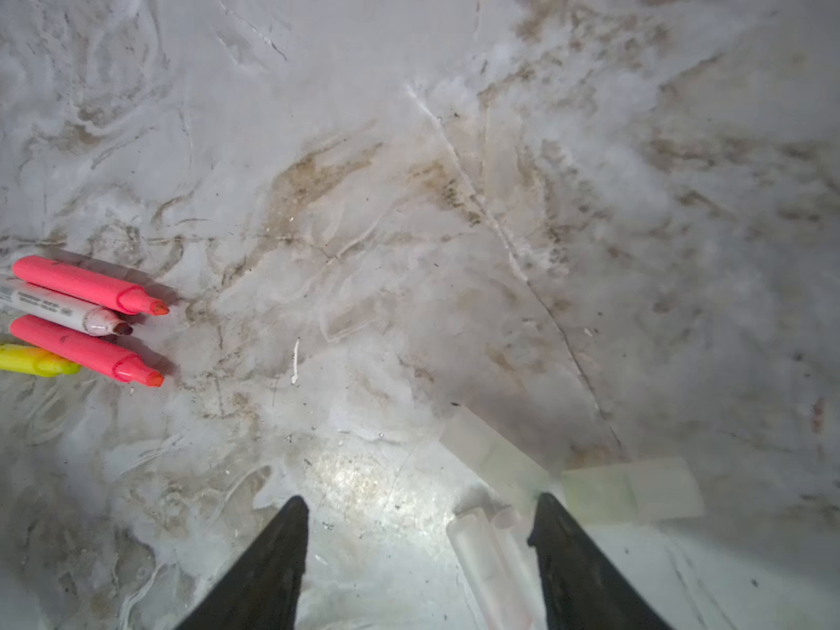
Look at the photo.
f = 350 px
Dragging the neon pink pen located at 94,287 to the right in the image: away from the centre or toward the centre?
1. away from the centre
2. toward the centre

2

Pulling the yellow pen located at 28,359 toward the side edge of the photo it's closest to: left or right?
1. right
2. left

2

